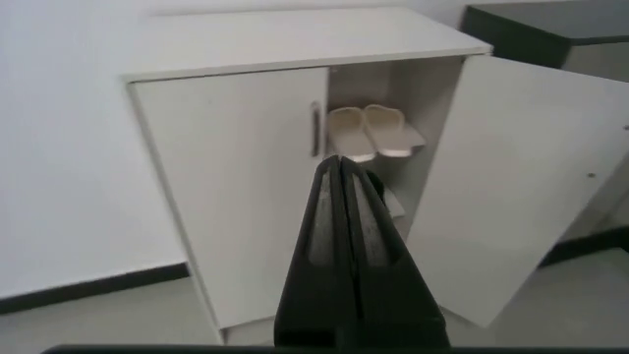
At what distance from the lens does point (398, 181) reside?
2.491 feet

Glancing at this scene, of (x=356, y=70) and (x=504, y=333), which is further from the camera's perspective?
(x=504, y=333)

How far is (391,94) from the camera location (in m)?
0.737

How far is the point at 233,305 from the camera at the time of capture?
66.9 cm

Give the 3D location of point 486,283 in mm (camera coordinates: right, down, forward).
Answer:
(364, 215, 673)

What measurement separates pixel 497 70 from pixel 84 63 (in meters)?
0.669

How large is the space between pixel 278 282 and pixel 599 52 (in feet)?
2.241

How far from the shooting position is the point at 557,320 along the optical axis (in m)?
0.913

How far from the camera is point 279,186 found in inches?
19.52

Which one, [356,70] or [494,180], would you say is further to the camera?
[356,70]

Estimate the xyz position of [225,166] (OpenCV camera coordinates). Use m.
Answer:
(-0.120, -0.020, 0.445)

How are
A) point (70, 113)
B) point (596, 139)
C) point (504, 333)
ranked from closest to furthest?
point (596, 139)
point (70, 113)
point (504, 333)

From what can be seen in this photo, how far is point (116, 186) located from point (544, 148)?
0.824 metres

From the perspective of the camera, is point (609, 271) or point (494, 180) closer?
point (494, 180)

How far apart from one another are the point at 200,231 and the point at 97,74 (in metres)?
0.349

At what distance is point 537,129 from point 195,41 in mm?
496

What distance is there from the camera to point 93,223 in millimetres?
773

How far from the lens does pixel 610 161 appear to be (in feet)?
1.467

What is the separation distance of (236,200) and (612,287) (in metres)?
1.192

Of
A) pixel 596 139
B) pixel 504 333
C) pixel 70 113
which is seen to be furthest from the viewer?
pixel 504 333

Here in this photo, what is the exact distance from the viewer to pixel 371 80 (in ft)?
2.362

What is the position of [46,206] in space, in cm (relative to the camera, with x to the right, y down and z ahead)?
(-59.2, 5.6, 71.6)

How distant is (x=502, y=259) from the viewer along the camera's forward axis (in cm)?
62.2
